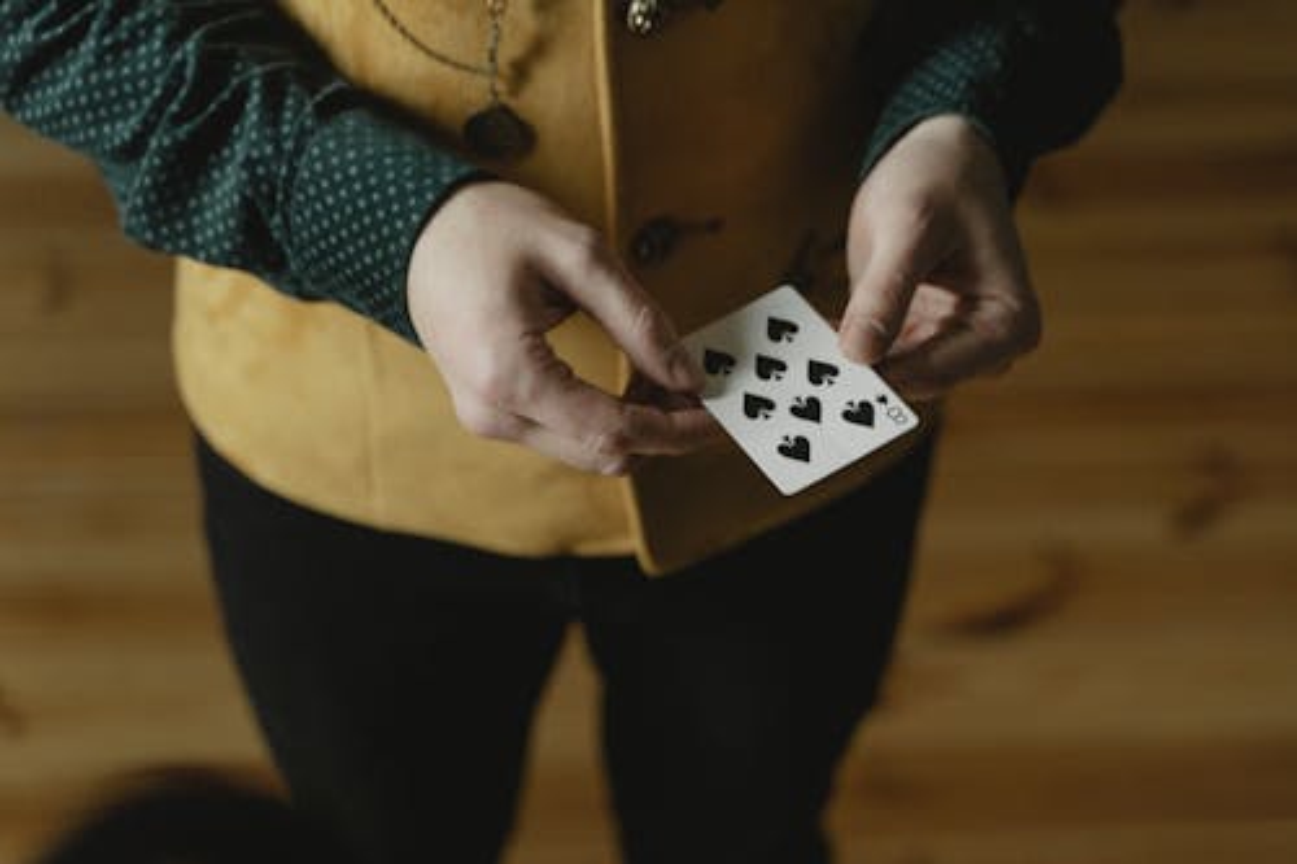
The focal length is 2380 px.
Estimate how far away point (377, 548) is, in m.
1.037
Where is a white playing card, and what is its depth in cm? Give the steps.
Pixel: (795, 390)
Edges: (712, 323), (870, 452)
Span in pixels = √((870 − 712)² + (452 − 323)²) = 204 px
Actual span ≈ 7.9 cm
Depth = focal length × actual span / span in pixels = 2380 × 7.9 / 204 = 92.2 cm
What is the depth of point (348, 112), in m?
0.897
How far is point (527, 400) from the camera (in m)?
0.868
